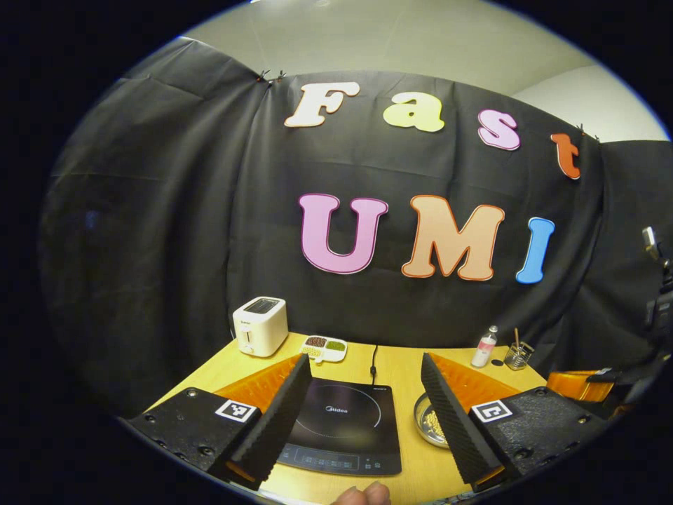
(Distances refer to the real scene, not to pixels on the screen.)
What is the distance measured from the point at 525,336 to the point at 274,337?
0.975m

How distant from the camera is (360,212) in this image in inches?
27.48

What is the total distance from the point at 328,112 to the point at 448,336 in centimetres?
105.3

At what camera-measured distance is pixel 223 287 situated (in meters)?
0.782

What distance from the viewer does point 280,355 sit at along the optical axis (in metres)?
0.641

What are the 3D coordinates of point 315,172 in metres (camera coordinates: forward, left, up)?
(0.708, 0.078, 0.302)

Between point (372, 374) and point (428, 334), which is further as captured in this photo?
point (428, 334)

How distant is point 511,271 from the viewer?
0.644 metres

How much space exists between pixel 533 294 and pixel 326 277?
2.698 feet

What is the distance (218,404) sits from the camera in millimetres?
62

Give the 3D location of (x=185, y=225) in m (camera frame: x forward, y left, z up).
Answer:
(0.625, 0.513, 0.105)

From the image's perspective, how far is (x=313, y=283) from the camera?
0.759 metres

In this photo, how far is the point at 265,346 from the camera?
59.4 centimetres

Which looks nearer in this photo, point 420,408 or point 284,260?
point 420,408

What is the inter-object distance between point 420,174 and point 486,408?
736 mm

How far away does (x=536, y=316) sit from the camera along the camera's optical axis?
0.601 meters
